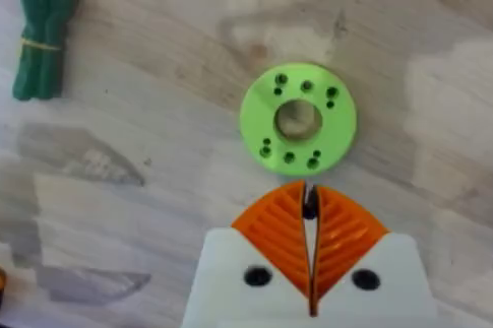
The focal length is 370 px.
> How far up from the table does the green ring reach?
21 millimeters.
